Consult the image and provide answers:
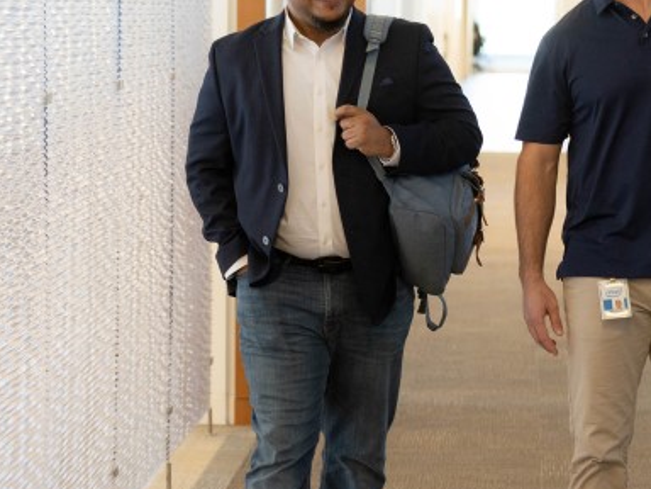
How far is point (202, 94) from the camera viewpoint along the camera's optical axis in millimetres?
4168

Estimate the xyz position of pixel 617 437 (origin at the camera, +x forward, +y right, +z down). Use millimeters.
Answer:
(4070, 644, 424)

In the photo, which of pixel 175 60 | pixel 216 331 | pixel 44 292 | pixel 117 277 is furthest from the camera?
pixel 216 331

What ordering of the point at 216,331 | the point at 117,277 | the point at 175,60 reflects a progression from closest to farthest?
1. the point at 117,277
2. the point at 175,60
3. the point at 216,331

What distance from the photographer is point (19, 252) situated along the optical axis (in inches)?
149

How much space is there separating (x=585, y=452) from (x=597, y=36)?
36.0 inches

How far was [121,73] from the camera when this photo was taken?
4889 mm

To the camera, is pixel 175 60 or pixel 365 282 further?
pixel 175 60

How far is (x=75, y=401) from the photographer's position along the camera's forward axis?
14.4 feet

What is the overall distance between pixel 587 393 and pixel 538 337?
0.54 feet

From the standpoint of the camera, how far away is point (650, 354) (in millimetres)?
4183

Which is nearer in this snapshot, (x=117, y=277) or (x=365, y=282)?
(x=365, y=282)

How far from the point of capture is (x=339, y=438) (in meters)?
4.26

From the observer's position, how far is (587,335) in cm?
405

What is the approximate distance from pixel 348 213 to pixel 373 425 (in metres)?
0.54

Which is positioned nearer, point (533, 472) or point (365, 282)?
point (365, 282)

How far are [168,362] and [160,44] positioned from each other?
99 cm

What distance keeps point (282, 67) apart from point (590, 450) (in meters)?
1.08

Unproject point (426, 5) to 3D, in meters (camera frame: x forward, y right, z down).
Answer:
(29.80, 1.62, -3.83)

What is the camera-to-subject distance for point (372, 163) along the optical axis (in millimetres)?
4030

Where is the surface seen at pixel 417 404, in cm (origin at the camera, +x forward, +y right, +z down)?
(749, 37, 65)

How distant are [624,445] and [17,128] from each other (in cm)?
149

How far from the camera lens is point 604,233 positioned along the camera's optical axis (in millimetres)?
4055
